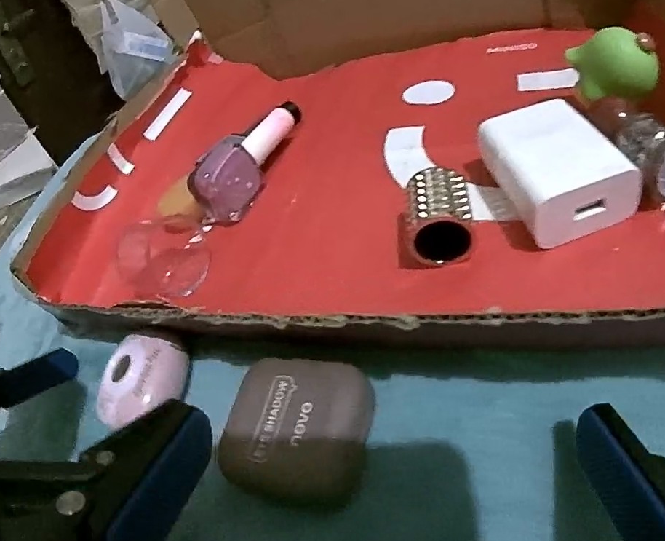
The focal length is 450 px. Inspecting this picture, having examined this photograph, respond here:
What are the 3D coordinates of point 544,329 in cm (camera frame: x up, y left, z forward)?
(-1.4, -5.1, 9.8)

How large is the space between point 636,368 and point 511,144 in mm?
95

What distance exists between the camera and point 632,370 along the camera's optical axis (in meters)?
0.11

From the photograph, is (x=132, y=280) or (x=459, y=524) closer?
(x=459, y=524)

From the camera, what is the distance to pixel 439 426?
129 millimetres

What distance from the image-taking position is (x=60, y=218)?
0.24 m

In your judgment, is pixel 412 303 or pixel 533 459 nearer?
pixel 533 459

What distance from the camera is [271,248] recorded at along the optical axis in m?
0.21

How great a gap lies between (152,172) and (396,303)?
0.22m

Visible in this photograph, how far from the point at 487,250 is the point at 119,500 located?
14.4cm

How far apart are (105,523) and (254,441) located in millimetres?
60

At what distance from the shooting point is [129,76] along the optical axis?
3.512ft

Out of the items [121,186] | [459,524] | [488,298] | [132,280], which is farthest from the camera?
[121,186]

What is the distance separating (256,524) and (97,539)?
0.270ft

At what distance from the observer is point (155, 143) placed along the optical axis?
1.009 feet

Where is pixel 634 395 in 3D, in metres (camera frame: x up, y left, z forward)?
(-0.037, -0.089, 0.107)

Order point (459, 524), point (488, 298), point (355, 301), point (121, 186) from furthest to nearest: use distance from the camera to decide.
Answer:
point (121, 186) → point (355, 301) → point (488, 298) → point (459, 524)

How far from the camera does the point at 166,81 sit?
317mm

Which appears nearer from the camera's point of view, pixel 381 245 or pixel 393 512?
pixel 393 512

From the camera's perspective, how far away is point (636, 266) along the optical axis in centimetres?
12.8

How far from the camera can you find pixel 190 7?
0.33 m

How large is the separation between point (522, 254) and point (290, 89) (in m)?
0.26

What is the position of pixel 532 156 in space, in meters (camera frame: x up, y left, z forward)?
(0.042, -0.072, 0.148)
